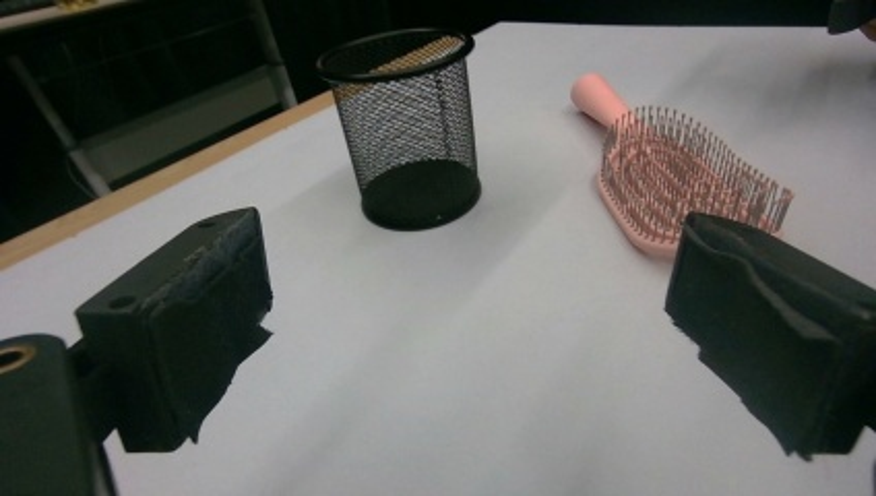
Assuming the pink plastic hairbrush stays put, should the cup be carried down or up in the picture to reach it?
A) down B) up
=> A
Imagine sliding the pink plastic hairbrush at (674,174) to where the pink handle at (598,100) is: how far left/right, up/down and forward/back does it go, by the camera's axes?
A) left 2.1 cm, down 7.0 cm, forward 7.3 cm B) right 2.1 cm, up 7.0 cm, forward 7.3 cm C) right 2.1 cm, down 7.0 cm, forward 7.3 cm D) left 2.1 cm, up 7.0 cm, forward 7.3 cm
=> D
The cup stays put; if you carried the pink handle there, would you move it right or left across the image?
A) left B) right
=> A
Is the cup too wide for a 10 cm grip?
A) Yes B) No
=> B
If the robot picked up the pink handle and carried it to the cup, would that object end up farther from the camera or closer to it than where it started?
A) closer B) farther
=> A
